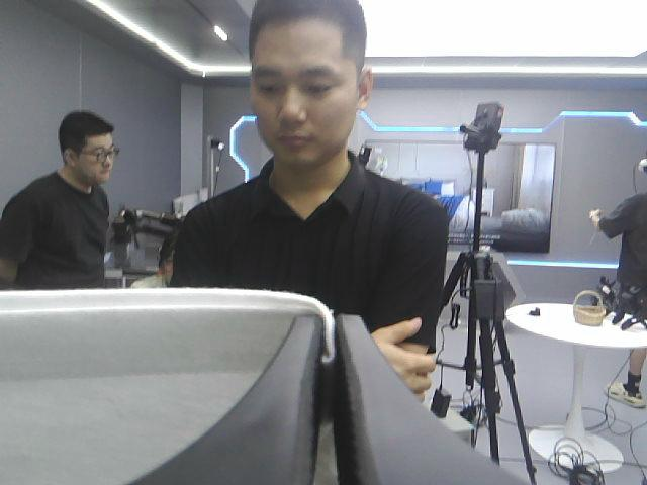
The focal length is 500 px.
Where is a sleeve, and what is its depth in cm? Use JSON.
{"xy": [411, 278], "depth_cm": 64.3}
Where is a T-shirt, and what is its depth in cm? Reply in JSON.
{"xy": [367, 255], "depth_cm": 64.6}
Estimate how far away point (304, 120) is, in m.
0.548
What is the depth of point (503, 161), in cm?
424.6
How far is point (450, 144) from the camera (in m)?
4.145
